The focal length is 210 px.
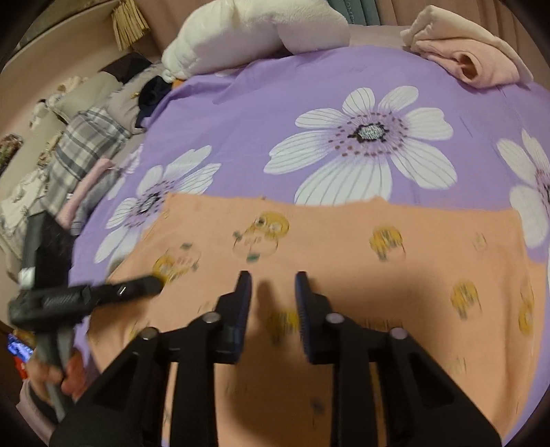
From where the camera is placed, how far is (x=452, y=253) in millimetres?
110

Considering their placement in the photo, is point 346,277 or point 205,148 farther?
point 205,148

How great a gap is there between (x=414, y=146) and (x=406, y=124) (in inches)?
1.88

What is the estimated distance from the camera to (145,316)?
14.9cm

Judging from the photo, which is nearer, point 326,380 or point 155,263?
point 326,380

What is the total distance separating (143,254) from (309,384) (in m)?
0.204

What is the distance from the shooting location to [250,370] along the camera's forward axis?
110mm

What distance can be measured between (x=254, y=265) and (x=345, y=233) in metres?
0.072

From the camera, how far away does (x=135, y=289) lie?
5.70 inches

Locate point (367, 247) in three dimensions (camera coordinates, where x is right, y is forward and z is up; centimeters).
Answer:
(6.4, 13.8, -1.6)

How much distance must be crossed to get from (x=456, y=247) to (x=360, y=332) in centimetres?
10.9

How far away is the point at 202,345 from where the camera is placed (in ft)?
0.203

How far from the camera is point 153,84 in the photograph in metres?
0.474

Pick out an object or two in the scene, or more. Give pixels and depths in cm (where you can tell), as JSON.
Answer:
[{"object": "rolled pink cloth", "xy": [474, 58]}, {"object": "garment", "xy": [343, 247], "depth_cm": 14.5}]

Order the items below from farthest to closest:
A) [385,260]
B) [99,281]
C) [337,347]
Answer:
[99,281] > [385,260] > [337,347]

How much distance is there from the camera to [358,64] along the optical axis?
0.280 metres

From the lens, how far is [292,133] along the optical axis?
0.270m

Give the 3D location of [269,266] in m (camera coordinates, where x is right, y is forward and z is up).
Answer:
(-0.005, 0.154, -0.031)
